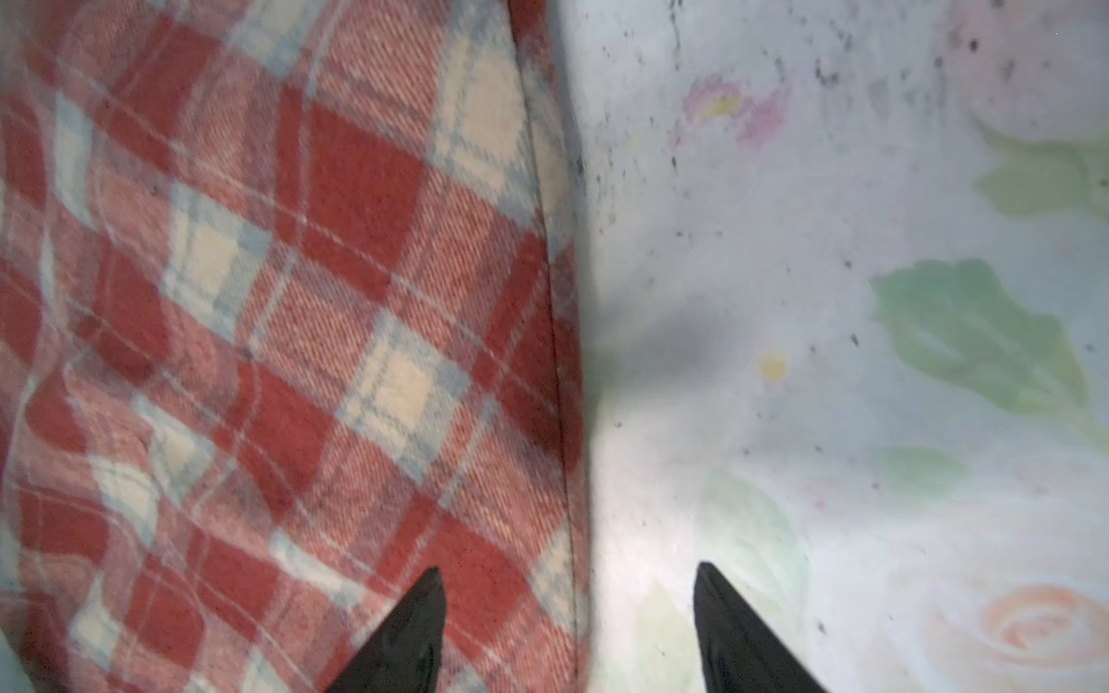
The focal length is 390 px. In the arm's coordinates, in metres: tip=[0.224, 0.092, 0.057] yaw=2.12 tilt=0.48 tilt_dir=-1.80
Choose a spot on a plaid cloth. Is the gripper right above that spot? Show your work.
Plaid cloth: pixel (290, 373)
Where the gripper would land: (605, 496)
Error right in the picture ≈ -0.116 m
Error up in the picture ≈ 0.038 m
Picture right, in the arm's axes = (cos(yaw), sin(yaw)) = (cos(2.12), sin(2.12)) = (-0.522, 0.853)
Picture up, in the arm's axes = (-sin(yaw), cos(yaw)) = (-0.853, -0.522)
Move = error right × picture right + error up × picture up = -0.116 × (-0.522, 0.853) + 0.038 × (-0.853, -0.522) = (0.028, -0.119) m
Target = tip + move = (0.224, 0.092) + (0.028, -0.119) = (0.252, -0.027) m
Distance to move = √(0.028² + (-0.119)²) = 0.122 m
Lined up (within 0.02 m)? 0.122 ≥ 0.02, so no
